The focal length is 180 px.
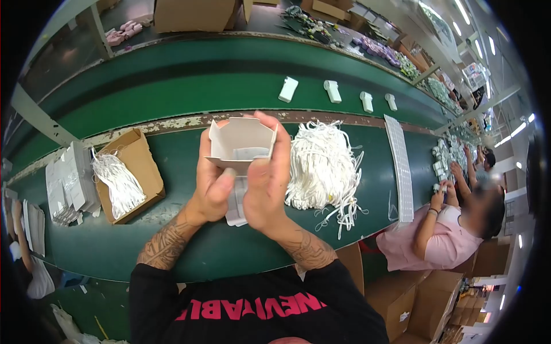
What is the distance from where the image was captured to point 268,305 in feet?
0.780

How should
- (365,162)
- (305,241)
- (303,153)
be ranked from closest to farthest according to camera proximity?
(305,241) < (303,153) < (365,162)

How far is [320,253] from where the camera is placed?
314 millimetres

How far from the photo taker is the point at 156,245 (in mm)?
255

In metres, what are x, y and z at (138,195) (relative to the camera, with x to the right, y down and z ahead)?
(-0.325, 0.048, 0.344)

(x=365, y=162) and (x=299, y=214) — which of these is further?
(x=365, y=162)

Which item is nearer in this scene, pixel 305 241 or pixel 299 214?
pixel 305 241

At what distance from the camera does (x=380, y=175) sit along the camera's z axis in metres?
0.575

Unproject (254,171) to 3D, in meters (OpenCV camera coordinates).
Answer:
(-0.015, -0.004, 0.161)

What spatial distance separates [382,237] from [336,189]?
73.0 cm

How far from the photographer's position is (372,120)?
0.630 m

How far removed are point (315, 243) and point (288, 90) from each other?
449mm

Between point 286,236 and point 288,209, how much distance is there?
8.17 inches

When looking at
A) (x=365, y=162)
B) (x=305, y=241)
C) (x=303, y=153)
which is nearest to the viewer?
(x=305, y=241)

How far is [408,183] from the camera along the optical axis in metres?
0.600

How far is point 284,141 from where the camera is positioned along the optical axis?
0.193 metres

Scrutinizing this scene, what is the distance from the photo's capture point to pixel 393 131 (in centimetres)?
63.3

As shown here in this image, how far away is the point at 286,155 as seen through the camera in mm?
197

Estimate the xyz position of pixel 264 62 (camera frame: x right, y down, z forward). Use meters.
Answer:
(-0.028, -0.538, 0.707)

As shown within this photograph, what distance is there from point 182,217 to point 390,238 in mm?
1041

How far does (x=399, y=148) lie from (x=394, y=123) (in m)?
0.132

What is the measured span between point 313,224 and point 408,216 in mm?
469
